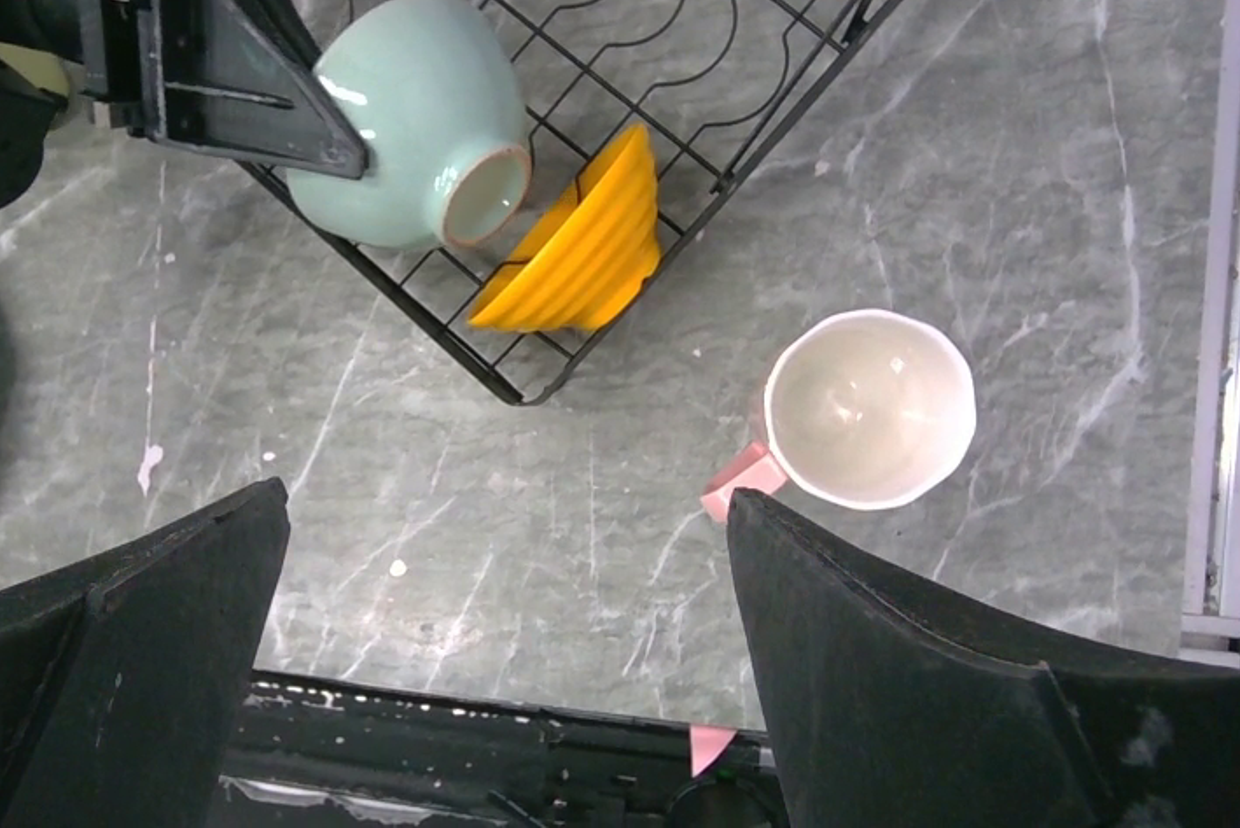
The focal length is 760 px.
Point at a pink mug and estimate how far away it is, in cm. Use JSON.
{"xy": [864, 399], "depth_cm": 39.3}
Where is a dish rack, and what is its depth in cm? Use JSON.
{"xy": [782, 35], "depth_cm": 42.3}
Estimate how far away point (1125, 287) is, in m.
0.397
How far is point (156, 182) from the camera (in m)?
0.482
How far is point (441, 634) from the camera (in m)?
0.454
